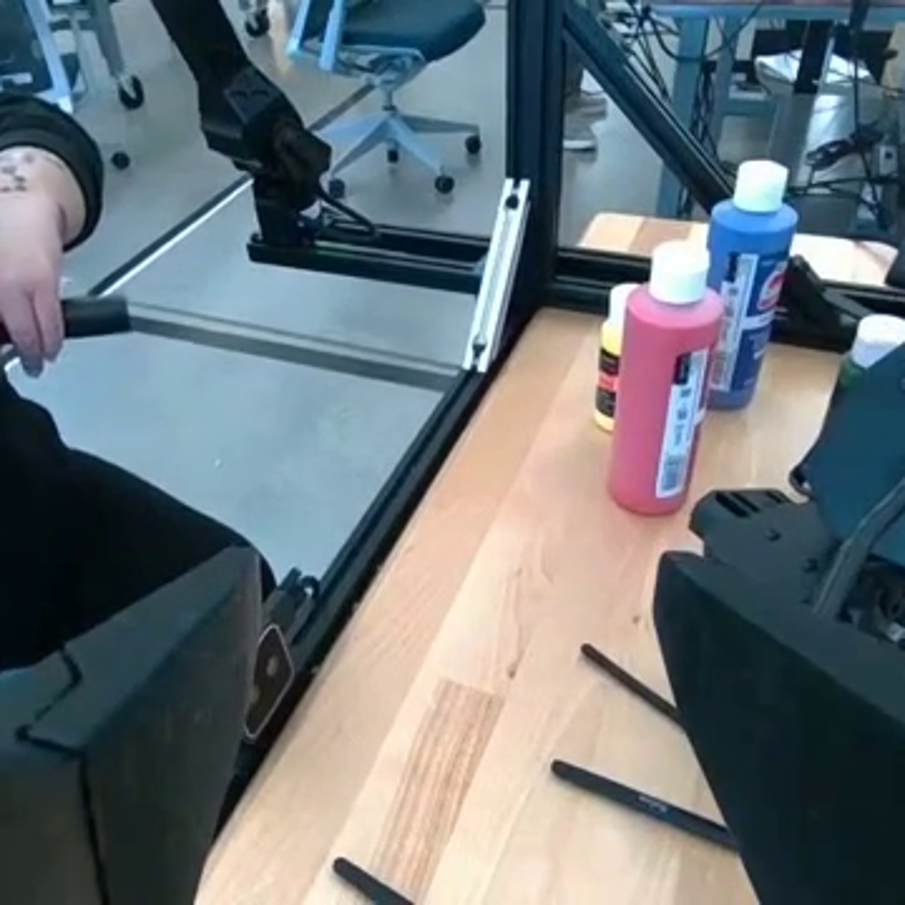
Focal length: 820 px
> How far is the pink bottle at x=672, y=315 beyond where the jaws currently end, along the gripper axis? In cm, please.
31.4
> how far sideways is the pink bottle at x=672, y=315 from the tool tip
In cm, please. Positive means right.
13.1
